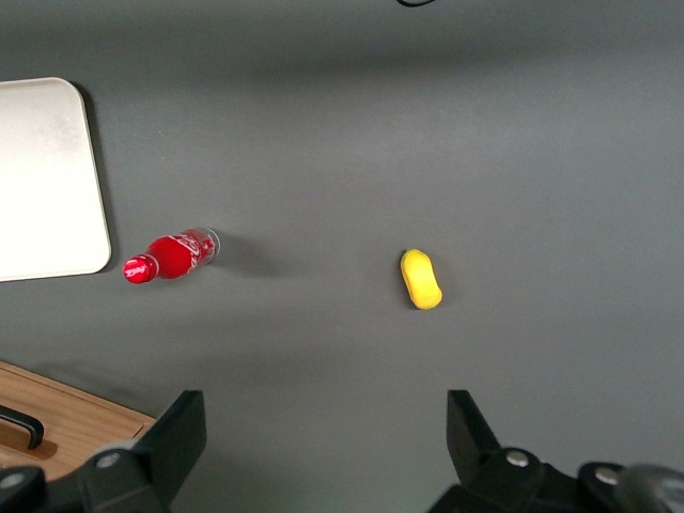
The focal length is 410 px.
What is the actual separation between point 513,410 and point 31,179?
30.91 inches

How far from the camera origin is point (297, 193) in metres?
0.578

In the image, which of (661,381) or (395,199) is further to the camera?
(661,381)

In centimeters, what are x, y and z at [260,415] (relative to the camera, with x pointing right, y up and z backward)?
(-13.4, -24.4, -63.2)

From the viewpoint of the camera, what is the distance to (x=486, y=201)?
0.581 metres

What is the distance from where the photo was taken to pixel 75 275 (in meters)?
0.596

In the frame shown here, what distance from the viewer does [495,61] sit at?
55.1 centimetres

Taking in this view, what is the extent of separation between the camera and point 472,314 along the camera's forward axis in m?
0.607

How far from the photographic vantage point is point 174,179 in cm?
57.5

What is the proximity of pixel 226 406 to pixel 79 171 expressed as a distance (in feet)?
1.319

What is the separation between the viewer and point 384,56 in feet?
1.803

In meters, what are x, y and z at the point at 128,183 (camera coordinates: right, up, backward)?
(-0.307, 0.104, -0.575)

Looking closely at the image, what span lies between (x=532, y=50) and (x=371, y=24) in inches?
8.66

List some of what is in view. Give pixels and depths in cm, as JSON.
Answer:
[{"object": "tray", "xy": [48, 182], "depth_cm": 57.4}, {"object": "coke bottle", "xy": [169, 258], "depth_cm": 45.6}]

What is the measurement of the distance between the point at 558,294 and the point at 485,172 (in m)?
0.211

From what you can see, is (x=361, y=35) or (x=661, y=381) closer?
(x=361, y=35)

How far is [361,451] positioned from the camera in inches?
25.30

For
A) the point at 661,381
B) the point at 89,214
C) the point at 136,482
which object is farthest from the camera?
the point at 661,381
